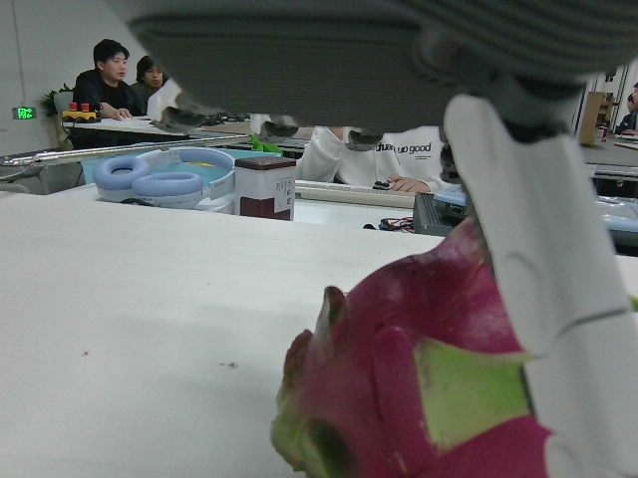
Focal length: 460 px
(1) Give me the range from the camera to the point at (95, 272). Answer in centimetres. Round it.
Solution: 39
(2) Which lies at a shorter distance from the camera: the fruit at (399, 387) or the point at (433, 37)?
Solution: point at (433, 37)
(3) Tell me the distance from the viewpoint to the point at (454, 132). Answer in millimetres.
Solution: 79
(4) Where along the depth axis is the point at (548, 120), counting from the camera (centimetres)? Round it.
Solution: 7
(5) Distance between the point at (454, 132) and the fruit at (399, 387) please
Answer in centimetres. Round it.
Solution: 8
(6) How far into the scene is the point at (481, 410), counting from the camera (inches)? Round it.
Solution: 5
